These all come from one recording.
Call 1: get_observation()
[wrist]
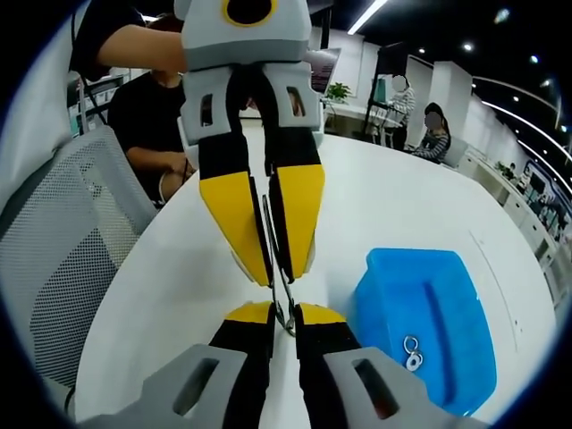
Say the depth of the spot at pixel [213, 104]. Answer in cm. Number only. 8.0
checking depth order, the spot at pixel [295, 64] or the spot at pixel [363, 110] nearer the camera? spot at pixel [295, 64]
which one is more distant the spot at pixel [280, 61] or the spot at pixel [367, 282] spot at pixel [367, 282]
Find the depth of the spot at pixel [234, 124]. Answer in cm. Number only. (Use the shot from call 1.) 8.1
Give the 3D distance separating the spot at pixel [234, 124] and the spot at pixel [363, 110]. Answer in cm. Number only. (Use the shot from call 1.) 249.0
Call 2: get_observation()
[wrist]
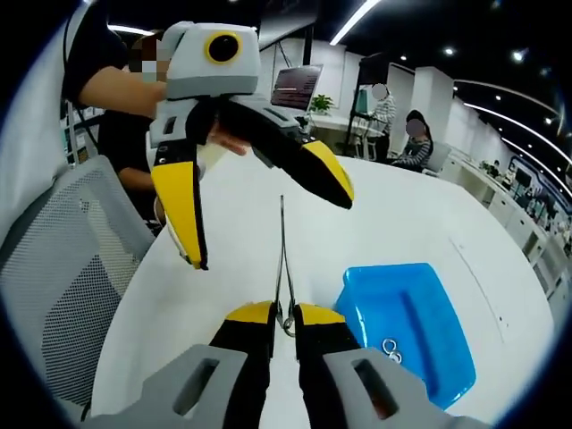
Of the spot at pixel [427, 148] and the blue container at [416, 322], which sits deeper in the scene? spot at pixel [427, 148]
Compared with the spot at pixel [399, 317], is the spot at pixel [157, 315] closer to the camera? Yes
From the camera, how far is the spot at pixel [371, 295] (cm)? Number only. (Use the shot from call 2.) 19.3
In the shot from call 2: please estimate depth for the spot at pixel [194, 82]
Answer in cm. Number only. 10.0
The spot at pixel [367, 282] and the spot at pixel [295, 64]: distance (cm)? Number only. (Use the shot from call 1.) 17.1
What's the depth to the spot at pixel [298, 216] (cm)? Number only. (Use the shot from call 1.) 7.5
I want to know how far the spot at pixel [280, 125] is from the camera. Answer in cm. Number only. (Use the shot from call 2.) 11.9
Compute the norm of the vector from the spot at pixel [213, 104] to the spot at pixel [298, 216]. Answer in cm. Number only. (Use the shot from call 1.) 7.3
